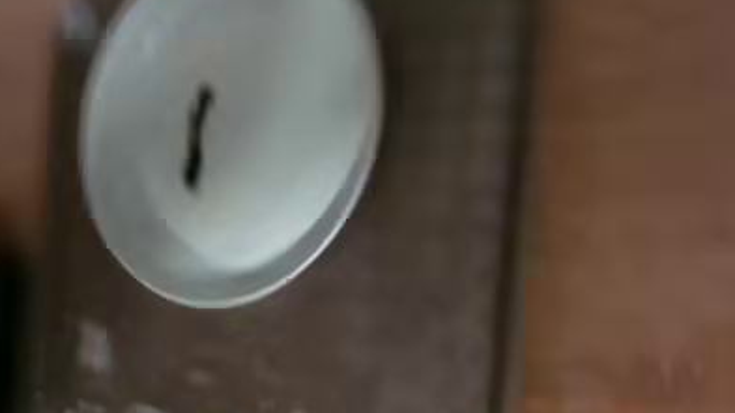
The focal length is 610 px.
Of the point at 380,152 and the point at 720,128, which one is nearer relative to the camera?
the point at 720,128

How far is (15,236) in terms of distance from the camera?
1.287 ft

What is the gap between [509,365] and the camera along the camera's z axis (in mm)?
253

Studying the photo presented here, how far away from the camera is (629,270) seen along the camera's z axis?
0.239 metres

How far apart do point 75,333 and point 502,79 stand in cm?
28.5

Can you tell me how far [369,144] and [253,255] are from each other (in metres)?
0.084

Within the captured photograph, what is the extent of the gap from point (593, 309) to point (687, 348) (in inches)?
1.39

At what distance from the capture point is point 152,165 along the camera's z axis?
1.135 feet

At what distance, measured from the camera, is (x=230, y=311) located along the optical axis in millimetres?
314

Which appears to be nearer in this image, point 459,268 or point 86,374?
point 459,268

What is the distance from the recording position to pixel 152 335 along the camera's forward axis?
1.095 feet

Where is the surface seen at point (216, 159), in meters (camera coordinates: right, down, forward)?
(-0.082, -0.025, 0.329)

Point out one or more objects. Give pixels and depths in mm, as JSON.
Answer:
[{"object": "tray", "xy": [459, 294], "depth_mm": 265}]

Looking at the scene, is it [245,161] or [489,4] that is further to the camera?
[245,161]

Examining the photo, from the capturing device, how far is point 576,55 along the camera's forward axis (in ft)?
0.845

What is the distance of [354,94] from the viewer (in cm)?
29.9

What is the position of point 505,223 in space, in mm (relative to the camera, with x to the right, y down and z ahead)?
(58, 8, 261)

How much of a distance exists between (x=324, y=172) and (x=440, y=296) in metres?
0.084
